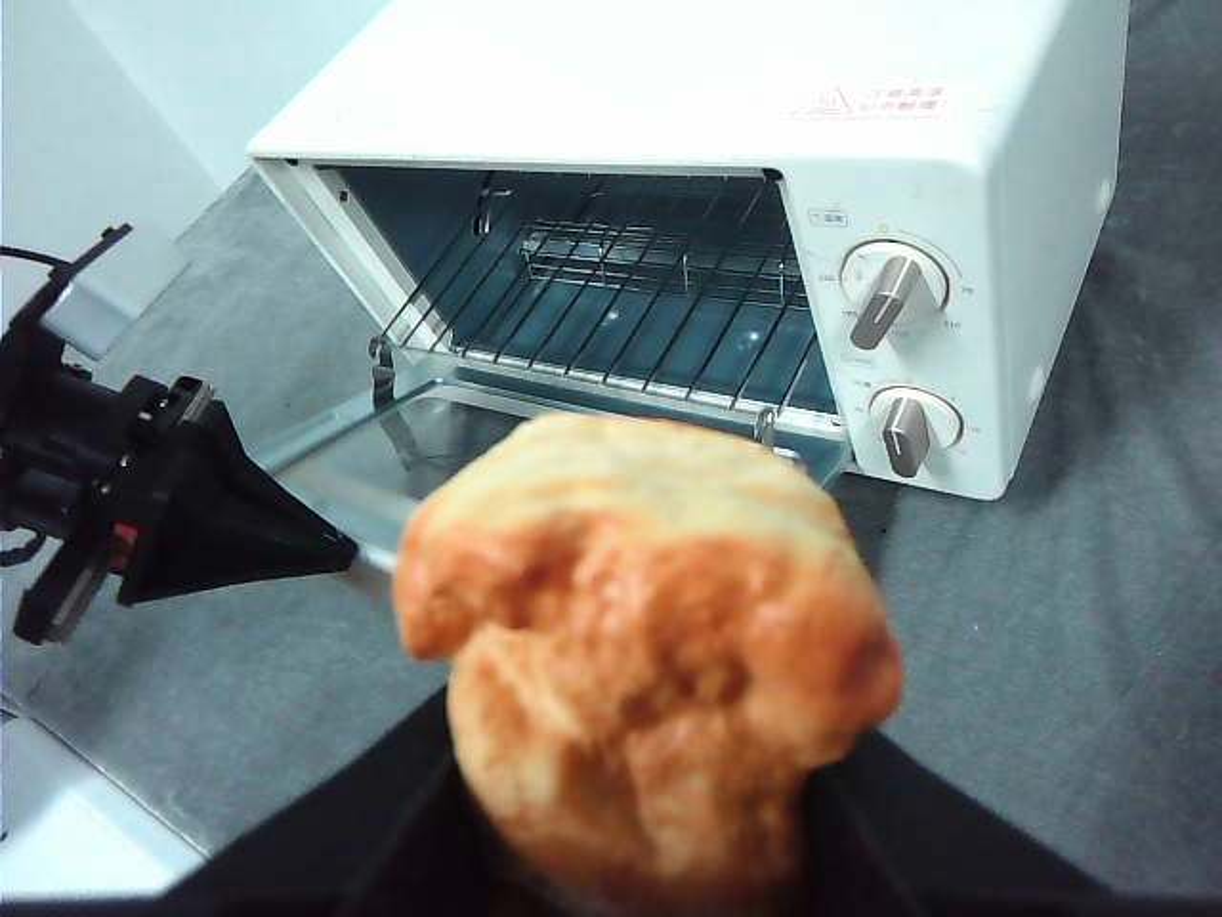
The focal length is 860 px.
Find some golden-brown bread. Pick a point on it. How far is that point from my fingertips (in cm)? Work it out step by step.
Where the fingertips would meet: at (633, 662), depth ~ 12.3 cm
Golden-brown bread: at (650, 648), depth ~ 7.5 cm
Forward = object depth - fingertip depth = 7.5 - 12.3 = -4.8 cm
Right of the fingertips ~ 0.1 cm
Down from the fingertips ~ -1.3 cm
Distance = sqrt(forward**2 + right**2 + down**2) = sqrt((-4.8)**2 + 0.1**2 + (-1.3)**2) = 5.0 cm
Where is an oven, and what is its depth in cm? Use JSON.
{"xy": [953, 190], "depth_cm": 25.3}
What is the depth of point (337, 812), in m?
0.077
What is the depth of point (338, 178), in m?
0.450
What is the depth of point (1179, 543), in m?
0.359
